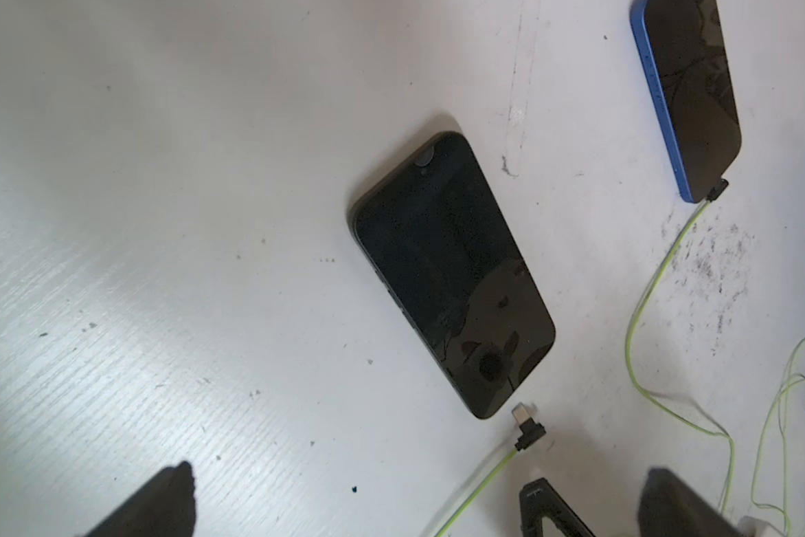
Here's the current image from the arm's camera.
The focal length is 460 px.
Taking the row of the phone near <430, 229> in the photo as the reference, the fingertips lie below it.
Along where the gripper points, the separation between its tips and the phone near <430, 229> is 5.4 inches.
